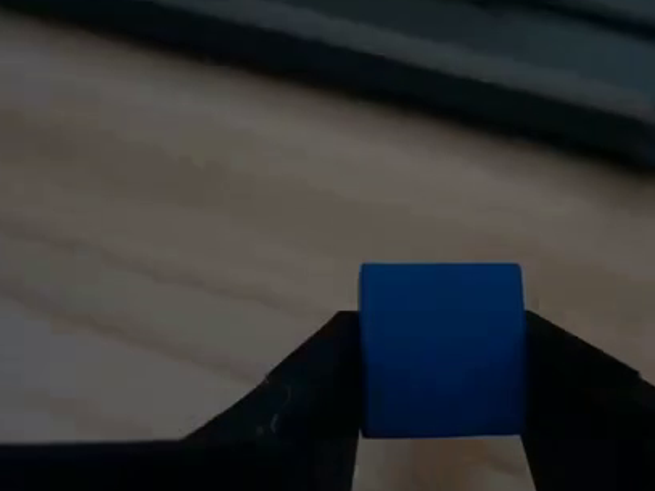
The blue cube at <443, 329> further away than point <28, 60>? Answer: No.
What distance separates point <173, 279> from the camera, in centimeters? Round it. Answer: Roughly 22 centimeters.
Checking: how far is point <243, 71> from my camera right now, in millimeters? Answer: Roughly 262 millimeters.
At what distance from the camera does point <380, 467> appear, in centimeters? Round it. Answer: Roughly 18 centimeters.
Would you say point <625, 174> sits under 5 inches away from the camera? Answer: No.
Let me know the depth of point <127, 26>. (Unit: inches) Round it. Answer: Roughly 11 inches.
